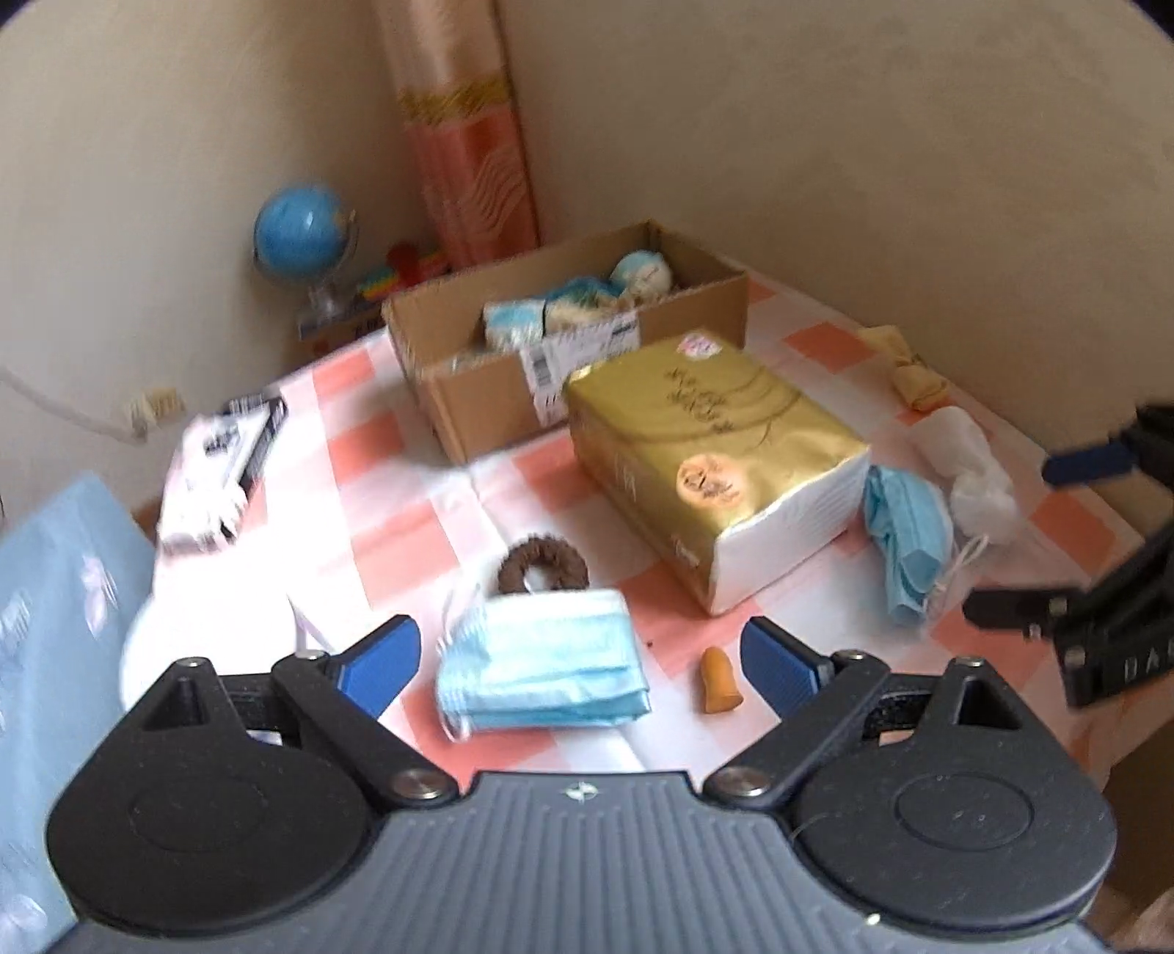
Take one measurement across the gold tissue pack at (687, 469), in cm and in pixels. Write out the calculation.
Physical span ≈ 10.5 cm
Opposite edges: (629, 520), (788, 383)
Span in the image = sqrt((788 - 629)^2 + (520 - 383)^2) = 210 px
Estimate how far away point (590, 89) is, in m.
0.551
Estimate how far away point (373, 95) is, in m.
0.881
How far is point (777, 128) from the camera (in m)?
0.364
